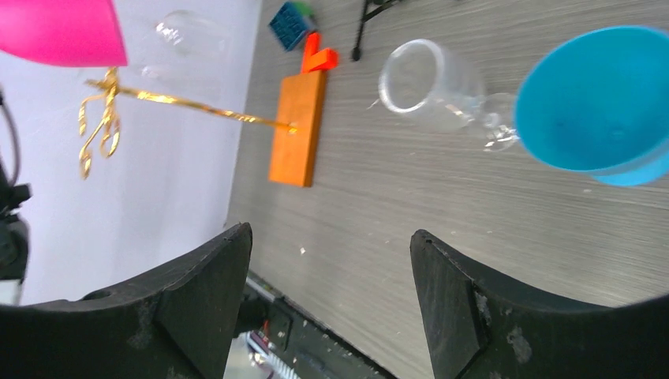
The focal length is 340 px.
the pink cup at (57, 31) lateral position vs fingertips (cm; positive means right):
-22.8
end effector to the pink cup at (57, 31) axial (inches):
7.7
